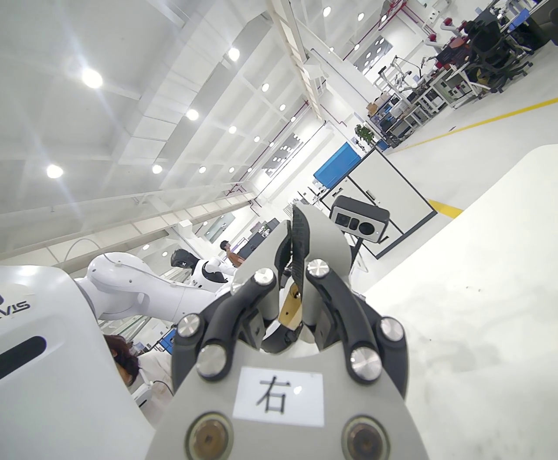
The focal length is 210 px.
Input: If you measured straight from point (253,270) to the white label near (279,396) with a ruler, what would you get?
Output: 2.0 inches
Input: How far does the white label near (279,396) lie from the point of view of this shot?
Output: 2.0 inches
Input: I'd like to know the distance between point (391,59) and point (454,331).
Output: 313.0 inches
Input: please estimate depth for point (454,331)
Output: 11.8 inches
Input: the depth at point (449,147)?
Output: 121.1 inches
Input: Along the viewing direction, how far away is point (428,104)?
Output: 195.7 inches
